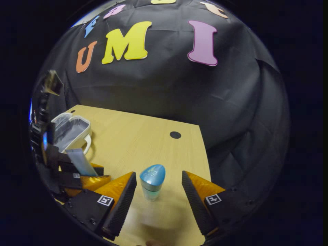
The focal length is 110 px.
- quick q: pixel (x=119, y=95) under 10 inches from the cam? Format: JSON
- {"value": false}
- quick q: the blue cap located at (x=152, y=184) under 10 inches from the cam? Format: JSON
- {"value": true}
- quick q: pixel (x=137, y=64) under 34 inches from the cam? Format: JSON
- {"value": true}
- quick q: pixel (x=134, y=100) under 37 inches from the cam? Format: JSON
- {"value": true}
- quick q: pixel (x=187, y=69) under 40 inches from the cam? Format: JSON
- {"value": true}
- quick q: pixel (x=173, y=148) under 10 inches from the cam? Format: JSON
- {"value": false}
